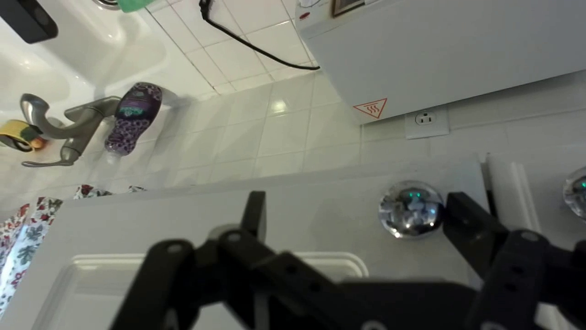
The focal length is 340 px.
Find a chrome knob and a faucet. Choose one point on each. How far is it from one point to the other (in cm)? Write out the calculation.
Chrome knob: at (411, 208), depth ≈ 17.0 cm
Faucet: at (80, 133), depth ≈ 97.3 cm
Difference in the image plane ≈ 68.9 cm
Depth difference = 97.3 − 17.0 = 80.3 cm
Total distance = √(difference in the image plane² + depth difference²) = √(68.9² + 80.3²) = 105.8 cm
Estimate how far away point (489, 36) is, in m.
0.439
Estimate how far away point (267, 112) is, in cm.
79.1
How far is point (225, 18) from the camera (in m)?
0.703
